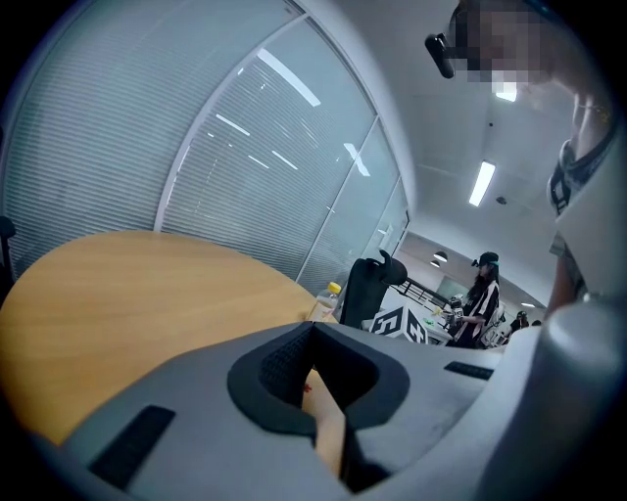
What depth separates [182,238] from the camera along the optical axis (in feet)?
1.94

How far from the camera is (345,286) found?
2141mm

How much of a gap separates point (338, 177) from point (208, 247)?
108.7 centimetres

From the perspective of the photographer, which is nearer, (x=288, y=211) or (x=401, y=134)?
(x=288, y=211)

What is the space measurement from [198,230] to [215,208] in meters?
0.15

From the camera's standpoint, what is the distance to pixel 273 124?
0.67m

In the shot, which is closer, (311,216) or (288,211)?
(288,211)

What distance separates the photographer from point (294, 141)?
0.80 m

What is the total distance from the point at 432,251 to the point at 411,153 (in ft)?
10.09

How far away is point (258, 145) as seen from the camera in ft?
2.24

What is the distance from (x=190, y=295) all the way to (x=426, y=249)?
505.0 cm

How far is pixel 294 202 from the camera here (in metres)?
1.00

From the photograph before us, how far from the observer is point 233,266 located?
612mm

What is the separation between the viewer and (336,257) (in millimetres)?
1659

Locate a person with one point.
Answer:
(481, 298)

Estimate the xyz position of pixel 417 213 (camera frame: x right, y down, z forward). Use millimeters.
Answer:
(2622, -941, 3184)

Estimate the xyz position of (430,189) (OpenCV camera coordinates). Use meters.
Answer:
(2.865, -1.514, 2.888)
